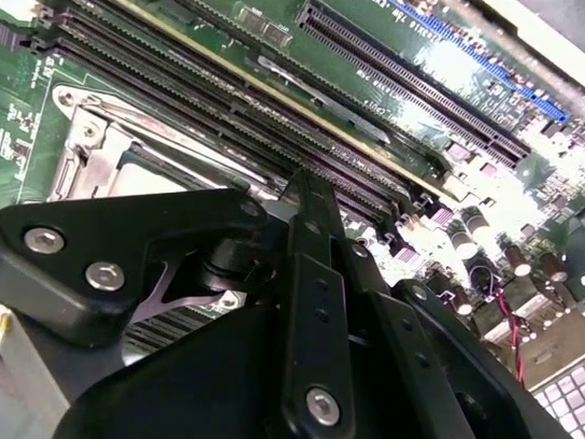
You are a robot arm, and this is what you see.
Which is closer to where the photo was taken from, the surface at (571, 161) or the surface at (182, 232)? The surface at (182, 232) sits closer.
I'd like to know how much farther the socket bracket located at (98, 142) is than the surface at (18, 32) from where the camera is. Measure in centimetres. by 3.1 cm
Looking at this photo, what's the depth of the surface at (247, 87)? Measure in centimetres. Estimated at 14.4 cm.
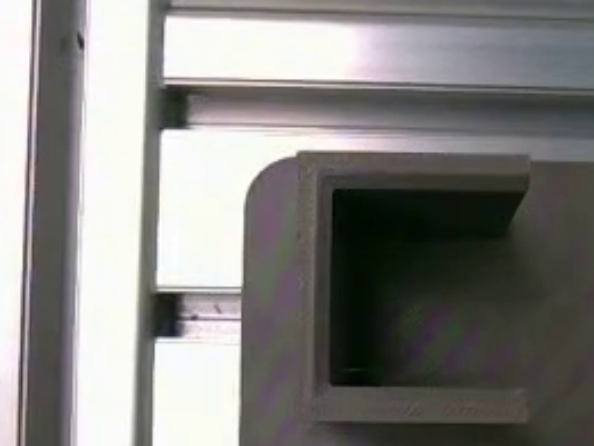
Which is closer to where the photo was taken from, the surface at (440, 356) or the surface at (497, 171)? The surface at (497, 171) sits closer.
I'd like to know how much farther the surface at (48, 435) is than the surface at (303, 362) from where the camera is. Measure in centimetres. by 5.1 cm
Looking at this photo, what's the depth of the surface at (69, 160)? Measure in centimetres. Estimated at 18.6 cm.
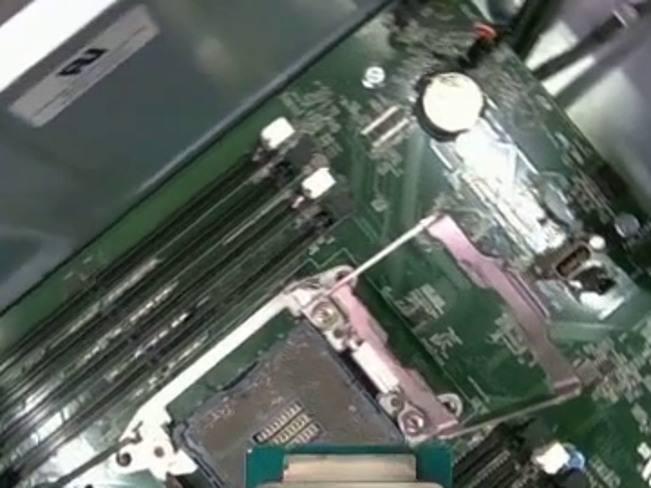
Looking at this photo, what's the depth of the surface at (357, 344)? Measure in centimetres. Estimated at 23.6 cm.
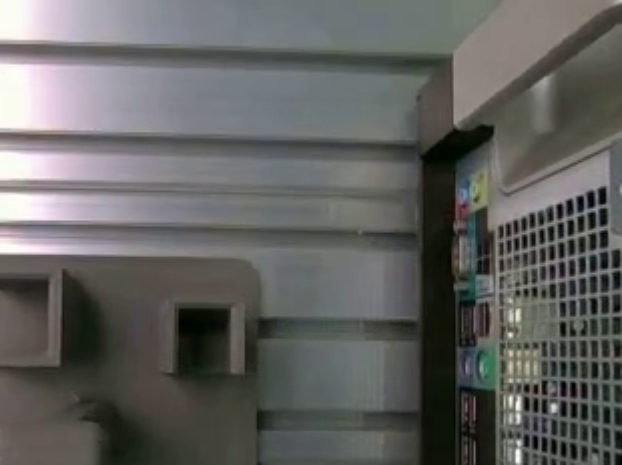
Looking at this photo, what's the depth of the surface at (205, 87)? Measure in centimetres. Estimated at 35.7 cm.
